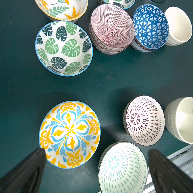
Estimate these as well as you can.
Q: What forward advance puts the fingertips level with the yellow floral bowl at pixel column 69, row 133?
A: 123 millimetres in the pointing direction.
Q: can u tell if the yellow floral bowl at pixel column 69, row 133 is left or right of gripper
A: Pretty sure it's left.
